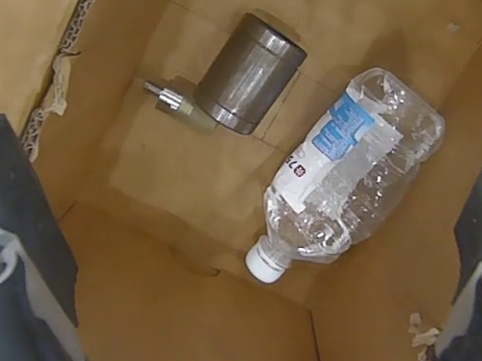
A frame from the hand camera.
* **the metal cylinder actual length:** 71mm
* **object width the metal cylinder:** 49mm
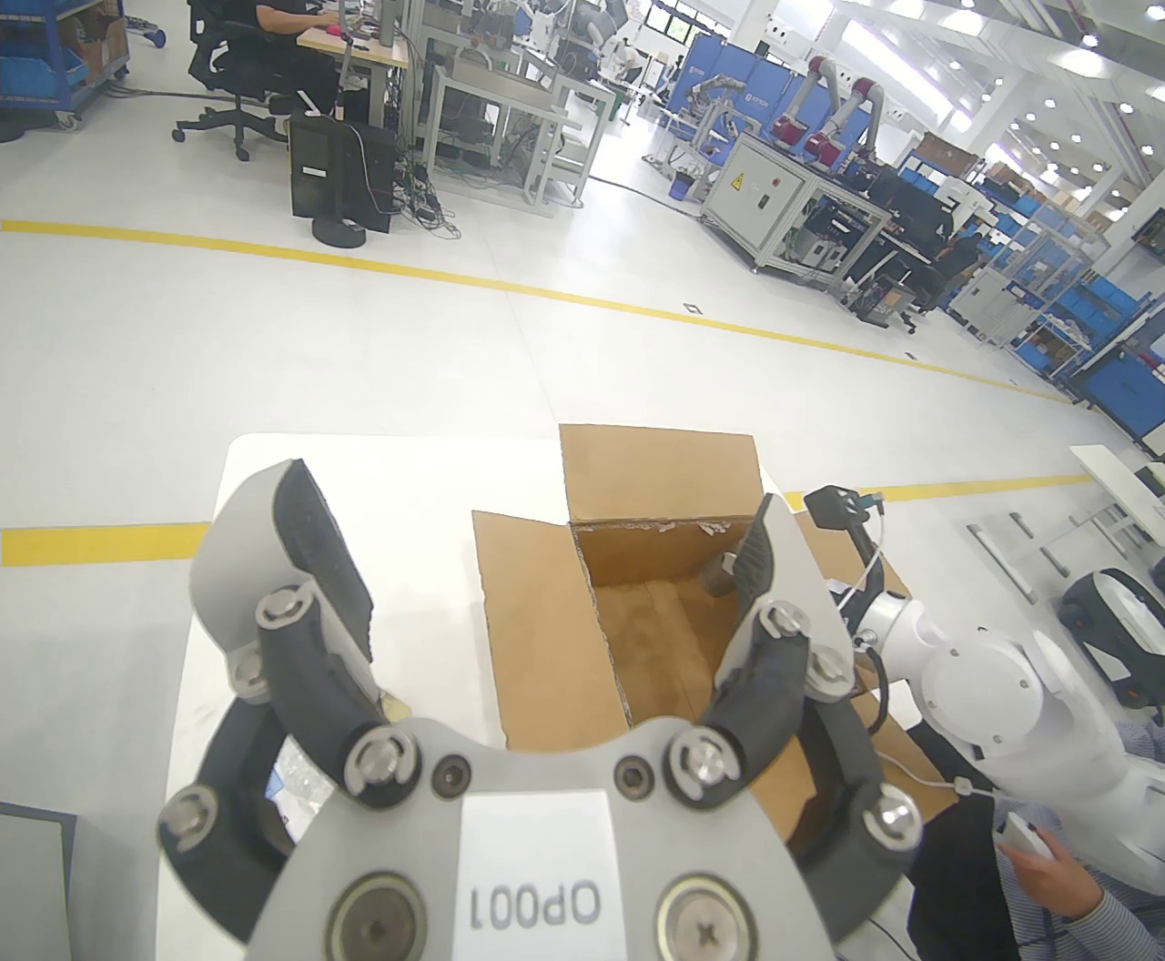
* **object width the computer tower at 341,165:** 469mm
